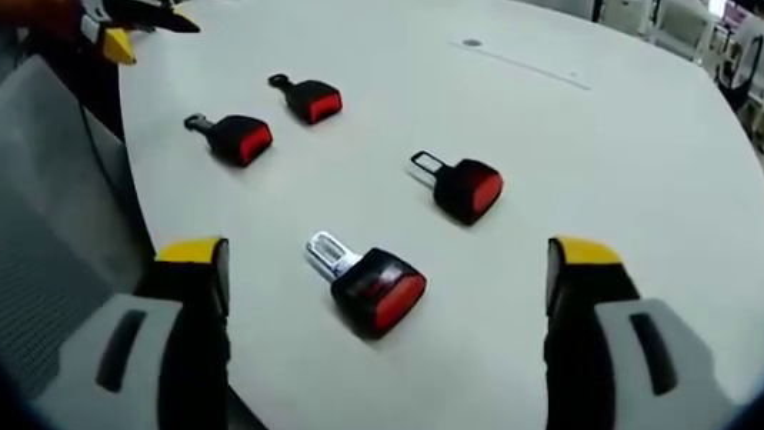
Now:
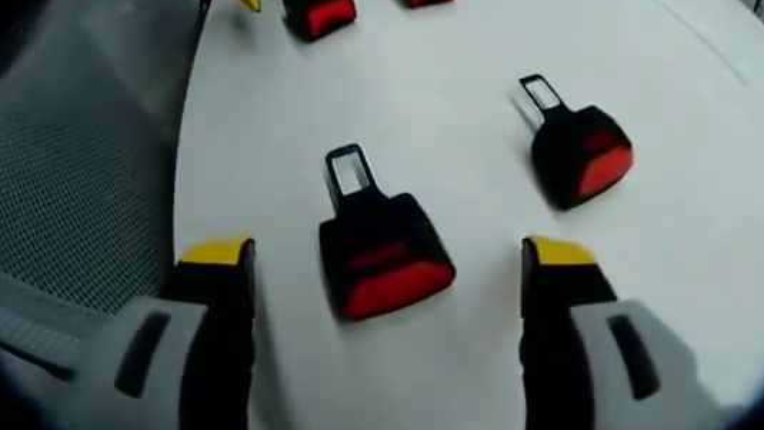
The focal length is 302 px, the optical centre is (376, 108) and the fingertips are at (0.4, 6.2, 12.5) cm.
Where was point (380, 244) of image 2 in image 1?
[377, 277]
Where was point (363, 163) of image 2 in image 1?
[333, 243]
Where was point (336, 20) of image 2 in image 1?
[259, 147]
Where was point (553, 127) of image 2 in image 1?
[443, 181]
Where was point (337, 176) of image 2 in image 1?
[320, 256]
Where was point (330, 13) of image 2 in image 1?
[254, 142]
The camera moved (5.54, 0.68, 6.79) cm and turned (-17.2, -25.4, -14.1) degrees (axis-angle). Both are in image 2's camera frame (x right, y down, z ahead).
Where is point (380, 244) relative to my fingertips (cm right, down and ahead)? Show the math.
Match in image 1: (377, 277)
Lens distortion: too large to triangulate
Depth ~ 10.7 cm
Right of the camera ~ 0.1 cm
Down from the camera ~ 5.2 cm
From the fingertips = (right, down, depth) - fingertips = (0.1, 5.2, 10.7) - (0.4, 6.2, 12.5) = (-0.3, -1.0, -1.8) cm
Between the fingers? yes
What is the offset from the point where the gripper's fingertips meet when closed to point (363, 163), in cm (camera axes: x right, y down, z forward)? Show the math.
Match in image 1: (333, 243)
Lens distortion: too large to triangulate
Depth ~ 15.8 cm
Right of the camera = (x - centre x) * depth / focal length = (363 - 376) * 15.8 / 302 = -0.7 cm
Down from the camera = (y - centre y) * depth / focal length = (163 - 108) * 15.8 / 302 = 2.9 cm
From the fingertips = (right, down, depth) - fingertips = (-0.7, 2.9, 15.8) - (0.4, 6.2, 12.5) = (-1.1, -3.3, 3.3) cm
Between the fingers? no
